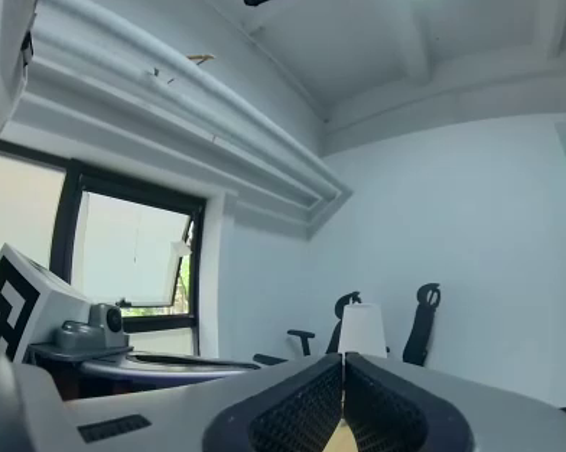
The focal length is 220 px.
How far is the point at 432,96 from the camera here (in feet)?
5.54

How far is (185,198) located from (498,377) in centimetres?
263.0

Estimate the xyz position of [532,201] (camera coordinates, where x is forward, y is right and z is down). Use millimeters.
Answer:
(912, 1710, -234)

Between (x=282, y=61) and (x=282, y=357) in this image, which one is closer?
(x=282, y=357)

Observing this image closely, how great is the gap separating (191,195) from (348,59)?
1.97 m

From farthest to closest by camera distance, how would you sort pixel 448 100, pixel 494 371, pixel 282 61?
pixel 282 61 > pixel 448 100 > pixel 494 371

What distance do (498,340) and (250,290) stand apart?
187.5cm

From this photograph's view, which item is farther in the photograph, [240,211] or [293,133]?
[293,133]

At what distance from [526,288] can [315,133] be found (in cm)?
248.1

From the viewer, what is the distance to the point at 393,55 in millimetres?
1744

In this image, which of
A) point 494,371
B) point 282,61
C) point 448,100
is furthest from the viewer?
point 282,61

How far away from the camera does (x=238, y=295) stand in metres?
1.58

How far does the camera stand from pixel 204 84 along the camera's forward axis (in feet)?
3.11

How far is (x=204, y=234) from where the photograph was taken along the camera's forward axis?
163.7cm

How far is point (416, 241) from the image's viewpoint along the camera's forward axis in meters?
1.48

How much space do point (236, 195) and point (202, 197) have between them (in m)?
0.28

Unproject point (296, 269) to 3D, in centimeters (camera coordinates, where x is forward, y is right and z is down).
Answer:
(203.8, 12.1, 40.6)

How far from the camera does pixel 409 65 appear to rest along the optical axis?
5.508ft

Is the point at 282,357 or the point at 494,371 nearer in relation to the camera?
the point at 494,371

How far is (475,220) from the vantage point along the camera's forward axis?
119.2 centimetres

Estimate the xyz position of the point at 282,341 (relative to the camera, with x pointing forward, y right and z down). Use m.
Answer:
(1.768, -0.042, 0.995)

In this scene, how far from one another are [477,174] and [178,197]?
2246 mm

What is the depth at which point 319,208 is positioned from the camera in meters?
2.20
